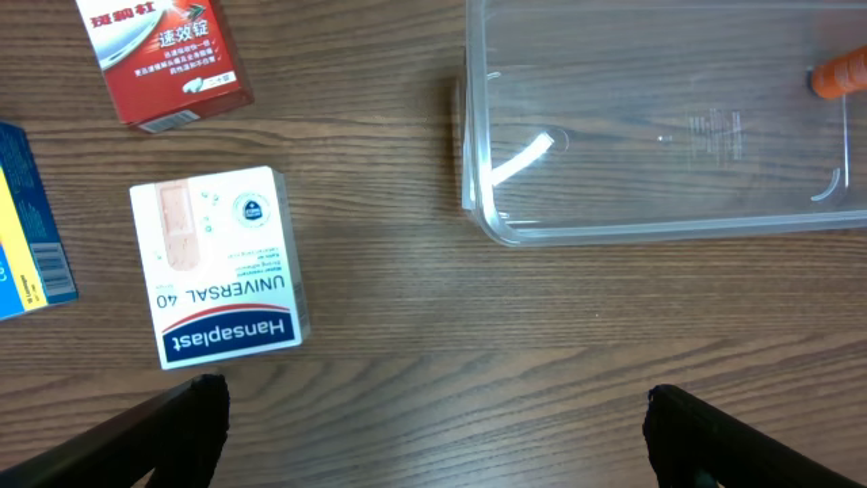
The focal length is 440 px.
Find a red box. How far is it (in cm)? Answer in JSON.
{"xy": [160, 39], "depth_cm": 25.3}
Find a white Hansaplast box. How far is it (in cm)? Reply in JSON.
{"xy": [212, 218], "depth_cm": 25.3}
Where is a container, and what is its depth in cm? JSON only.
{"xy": [652, 133], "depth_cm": 31.6}
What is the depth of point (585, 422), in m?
0.315
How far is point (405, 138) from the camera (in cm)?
29.7
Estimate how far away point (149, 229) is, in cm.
24.9
